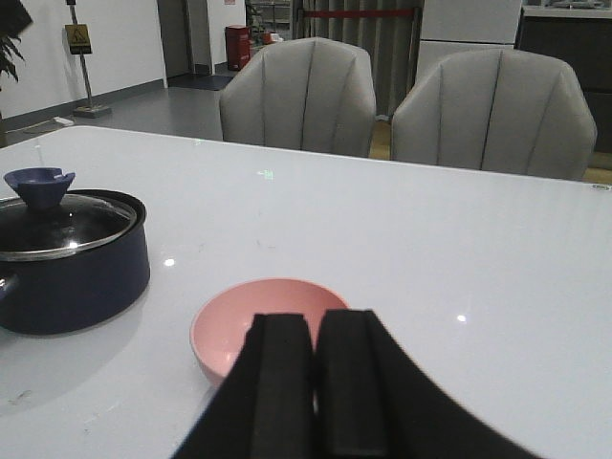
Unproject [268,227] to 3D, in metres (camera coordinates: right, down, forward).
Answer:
(-0.050, 0.012, 0.674)

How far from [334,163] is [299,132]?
22.97 inches

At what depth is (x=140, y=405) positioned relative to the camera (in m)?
0.384

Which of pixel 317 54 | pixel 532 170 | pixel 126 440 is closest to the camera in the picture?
pixel 126 440

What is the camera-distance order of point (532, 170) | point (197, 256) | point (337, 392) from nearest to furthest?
point (337, 392), point (197, 256), point (532, 170)

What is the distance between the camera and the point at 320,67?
141.1 cm

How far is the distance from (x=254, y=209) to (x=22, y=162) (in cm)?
51.1

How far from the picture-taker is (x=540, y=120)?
1.183 m

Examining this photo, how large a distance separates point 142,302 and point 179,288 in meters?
0.043

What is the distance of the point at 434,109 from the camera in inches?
49.52

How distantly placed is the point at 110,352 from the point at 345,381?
41.2 cm

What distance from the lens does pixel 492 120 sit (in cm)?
125.6

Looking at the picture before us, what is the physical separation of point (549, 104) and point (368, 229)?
0.773 m

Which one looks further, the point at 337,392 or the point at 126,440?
the point at 126,440

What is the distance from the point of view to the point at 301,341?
9.5cm

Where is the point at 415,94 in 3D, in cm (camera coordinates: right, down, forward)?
(29.5, -32.7, 124.4)

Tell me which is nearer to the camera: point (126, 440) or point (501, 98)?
point (126, 440)

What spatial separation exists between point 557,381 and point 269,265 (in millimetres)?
321

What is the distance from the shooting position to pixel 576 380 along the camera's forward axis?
0.414m

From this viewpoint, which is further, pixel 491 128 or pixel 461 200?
pixel 491 128

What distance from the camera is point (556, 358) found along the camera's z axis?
43.9 centimetres

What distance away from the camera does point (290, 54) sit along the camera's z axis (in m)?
1.430

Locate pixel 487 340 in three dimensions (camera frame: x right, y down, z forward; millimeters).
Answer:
(178, 118, 459)
